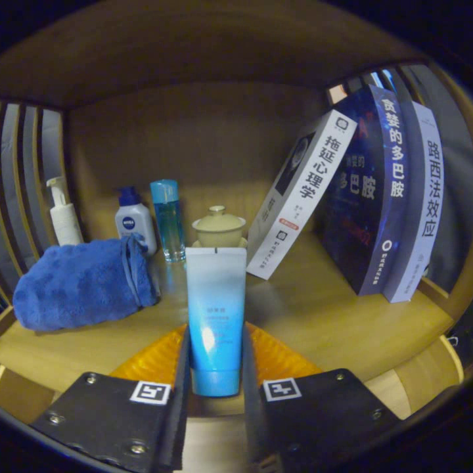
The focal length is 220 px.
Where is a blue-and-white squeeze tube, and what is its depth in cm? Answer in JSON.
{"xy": [215, 315], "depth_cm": 12.0}
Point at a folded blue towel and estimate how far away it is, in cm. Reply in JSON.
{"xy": [81, 282], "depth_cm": 17.7}
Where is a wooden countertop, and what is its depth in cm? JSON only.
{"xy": [317, 315], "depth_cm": 19.2}
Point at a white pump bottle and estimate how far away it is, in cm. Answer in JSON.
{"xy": [62, 213], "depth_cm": 28.1}
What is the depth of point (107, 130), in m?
0.32
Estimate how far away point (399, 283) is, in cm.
16.4
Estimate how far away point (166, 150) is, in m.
0.35
